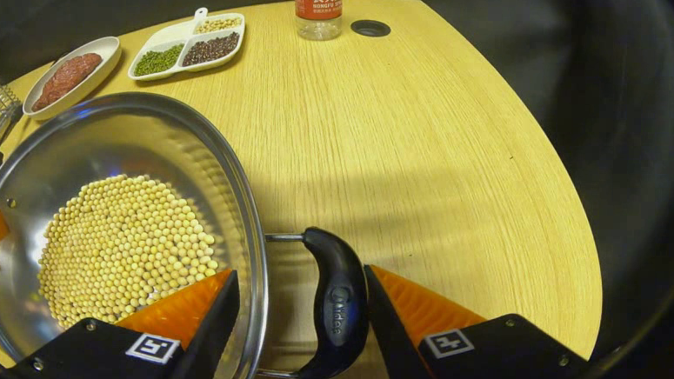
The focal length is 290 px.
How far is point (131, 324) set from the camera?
74 mm

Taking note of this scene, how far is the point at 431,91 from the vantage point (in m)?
0.258

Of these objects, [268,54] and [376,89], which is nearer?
[376,89]

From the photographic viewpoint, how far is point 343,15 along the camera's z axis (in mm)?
353

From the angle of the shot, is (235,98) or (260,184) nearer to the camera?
(260,184)

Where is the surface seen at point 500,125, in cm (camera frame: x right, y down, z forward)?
(16.5, -6.5, 23.7)

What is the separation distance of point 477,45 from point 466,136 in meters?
0.411

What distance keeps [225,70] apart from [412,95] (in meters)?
0.209

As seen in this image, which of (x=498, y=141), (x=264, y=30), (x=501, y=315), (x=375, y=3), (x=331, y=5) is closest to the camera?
(x=501, y=315)

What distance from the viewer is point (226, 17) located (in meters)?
0.329

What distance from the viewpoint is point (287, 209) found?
189 millimetres

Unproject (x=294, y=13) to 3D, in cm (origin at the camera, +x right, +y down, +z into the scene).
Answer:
(-5.8, -31.6, 35.7)

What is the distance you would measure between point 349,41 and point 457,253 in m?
0.299

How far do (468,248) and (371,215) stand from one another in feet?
0.245

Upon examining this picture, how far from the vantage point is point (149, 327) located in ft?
0.249

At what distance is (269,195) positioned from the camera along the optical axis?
7.63 inches

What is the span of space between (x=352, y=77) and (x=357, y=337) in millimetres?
257

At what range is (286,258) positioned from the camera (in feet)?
0.557

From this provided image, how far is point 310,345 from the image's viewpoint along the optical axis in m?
0.141

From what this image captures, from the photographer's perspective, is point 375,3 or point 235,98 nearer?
point 235,98

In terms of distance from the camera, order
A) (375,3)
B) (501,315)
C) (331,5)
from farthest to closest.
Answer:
(375,3), (331,5), (501,315)

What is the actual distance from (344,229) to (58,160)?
259 millimetres

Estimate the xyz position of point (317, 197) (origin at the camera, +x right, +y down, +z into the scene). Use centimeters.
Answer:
(-1.3, 0.7, 19.4)
